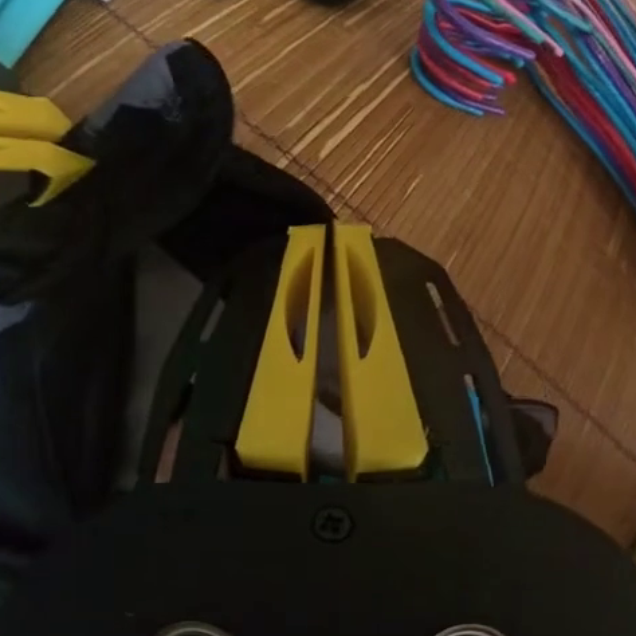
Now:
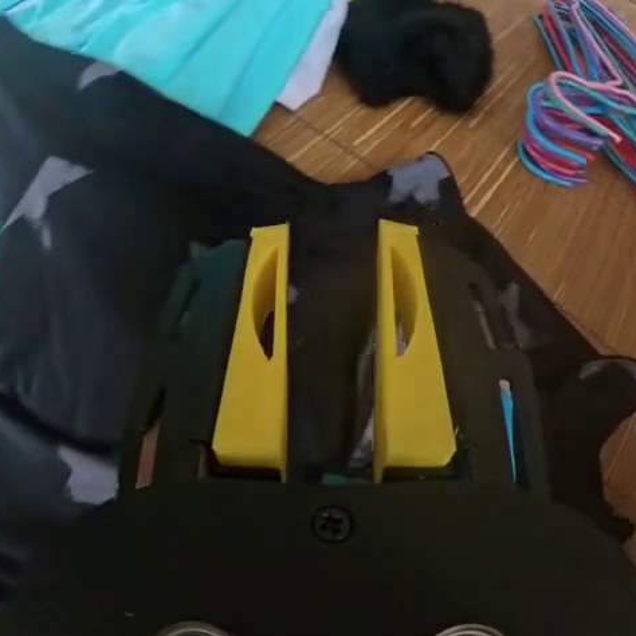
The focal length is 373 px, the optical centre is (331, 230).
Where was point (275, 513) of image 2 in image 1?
on the gripper
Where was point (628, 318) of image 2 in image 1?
[542, 302]
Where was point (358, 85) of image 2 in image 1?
out of view
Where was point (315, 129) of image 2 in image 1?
[129, 25]
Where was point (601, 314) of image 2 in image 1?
[506, 296]
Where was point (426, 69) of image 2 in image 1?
out of view
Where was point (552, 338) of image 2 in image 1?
hidden
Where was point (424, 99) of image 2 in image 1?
out of view
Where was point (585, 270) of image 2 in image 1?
[489, 233]
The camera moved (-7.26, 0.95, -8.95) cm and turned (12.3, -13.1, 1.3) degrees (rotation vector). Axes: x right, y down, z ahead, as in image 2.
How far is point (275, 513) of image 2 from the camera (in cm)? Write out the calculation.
Match in image 1: it moves with the camera, so can't triangulate
Depth by eye ≈ 4.5 cm
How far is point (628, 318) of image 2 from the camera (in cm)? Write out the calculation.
Match in image 1: (542, 302)
Lens distortion: too large to triangulate
Depth by eye ≈ 26.0 cm
